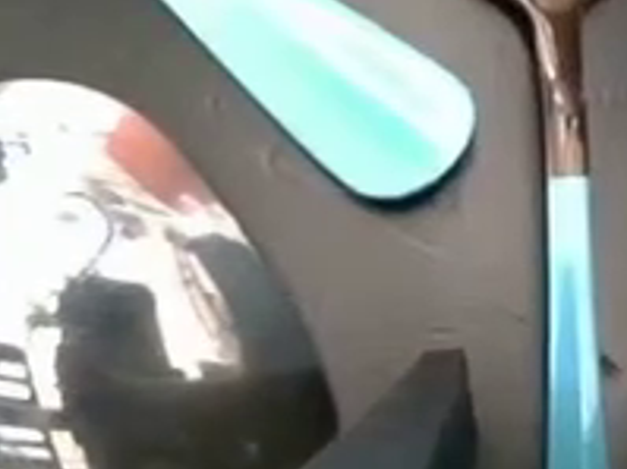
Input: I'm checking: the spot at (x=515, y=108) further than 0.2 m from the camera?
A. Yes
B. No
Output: B.
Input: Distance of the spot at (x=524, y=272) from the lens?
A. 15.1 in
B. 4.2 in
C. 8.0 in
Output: B.
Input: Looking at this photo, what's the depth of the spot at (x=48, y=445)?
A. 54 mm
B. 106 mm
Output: B.
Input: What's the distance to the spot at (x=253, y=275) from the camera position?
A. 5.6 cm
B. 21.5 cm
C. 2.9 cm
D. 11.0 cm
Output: D.
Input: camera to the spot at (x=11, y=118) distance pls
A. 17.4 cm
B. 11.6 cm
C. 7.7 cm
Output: B.
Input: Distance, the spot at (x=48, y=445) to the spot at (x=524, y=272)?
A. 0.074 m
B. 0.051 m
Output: B.
